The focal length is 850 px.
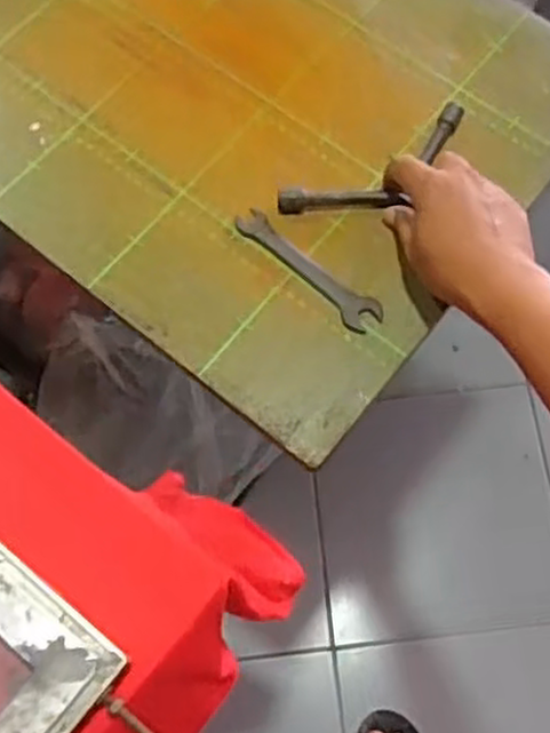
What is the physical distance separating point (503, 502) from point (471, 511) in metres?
0.055

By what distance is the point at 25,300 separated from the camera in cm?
114.8

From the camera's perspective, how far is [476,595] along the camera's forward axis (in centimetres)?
139.0

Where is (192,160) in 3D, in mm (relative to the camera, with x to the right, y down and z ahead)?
(-60, -151, 618)

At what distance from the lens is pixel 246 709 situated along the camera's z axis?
137.1cm

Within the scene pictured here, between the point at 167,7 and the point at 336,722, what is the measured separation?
1090mm

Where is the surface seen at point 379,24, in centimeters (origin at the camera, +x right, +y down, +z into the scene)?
(8.2, -26.9, 65.1)

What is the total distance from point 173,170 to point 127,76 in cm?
9.2

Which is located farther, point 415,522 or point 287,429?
point 415,522

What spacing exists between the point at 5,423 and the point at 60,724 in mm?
188

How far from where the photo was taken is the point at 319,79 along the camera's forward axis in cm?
63.7

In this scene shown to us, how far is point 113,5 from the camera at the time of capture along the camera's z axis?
2.183 feet

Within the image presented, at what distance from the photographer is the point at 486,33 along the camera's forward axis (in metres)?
0.645

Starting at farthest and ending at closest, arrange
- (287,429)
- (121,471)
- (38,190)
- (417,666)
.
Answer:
(417,666) → (121,471) → (38,190) → (287,429)

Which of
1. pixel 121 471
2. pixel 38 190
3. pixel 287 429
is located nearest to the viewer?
pixel 287 429

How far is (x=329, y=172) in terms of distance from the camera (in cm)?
61.4

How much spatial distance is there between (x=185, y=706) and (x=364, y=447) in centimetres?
92.7

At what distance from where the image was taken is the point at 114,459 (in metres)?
1.145

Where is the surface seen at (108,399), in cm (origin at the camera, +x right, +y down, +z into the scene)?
(-21.3, 4.1, 109.9)

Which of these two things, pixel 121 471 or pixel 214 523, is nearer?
pixel 214 523

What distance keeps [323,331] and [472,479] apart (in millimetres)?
893

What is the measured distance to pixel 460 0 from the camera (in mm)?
655

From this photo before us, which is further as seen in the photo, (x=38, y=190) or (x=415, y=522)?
(x=415, y=522)
